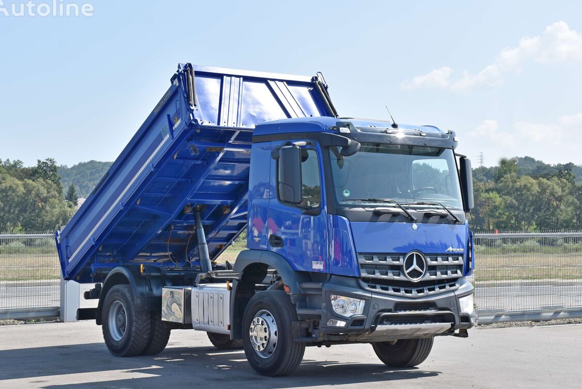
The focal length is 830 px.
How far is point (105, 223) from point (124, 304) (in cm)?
128

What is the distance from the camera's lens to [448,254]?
1024cm

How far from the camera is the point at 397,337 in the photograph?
10.0m

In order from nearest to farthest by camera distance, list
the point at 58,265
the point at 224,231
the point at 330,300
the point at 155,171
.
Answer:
the point at 330,300 → the point at 155,171 → the point at 224,231 → the point at 58,265

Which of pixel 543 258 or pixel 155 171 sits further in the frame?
pixel 543 258

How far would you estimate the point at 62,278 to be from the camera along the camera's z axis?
16576 mm

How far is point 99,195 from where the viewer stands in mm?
13086

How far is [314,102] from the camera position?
12429 millimetres

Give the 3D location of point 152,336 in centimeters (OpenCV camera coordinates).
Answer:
(-209, 215, 1260)

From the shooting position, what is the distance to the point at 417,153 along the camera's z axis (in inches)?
411

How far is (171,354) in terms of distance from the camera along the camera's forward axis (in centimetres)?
1302

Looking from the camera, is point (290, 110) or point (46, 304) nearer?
point (290, 110)

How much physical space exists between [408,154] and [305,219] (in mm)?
1580

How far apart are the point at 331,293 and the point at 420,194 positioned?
1.74m

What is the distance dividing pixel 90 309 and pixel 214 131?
418cm

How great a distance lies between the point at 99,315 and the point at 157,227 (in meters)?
1.73

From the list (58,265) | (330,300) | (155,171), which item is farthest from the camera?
(58,265)

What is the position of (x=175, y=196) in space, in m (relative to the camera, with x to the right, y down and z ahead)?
(-1.74, 0.03, 12.60)

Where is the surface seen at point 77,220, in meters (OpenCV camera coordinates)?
(-3.51, 0.42, 13.70)

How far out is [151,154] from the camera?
11810mm

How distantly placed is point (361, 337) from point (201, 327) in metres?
2.81

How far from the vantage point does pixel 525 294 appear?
17159 millimetres

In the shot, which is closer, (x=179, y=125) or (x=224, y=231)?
(x=179, y=125)
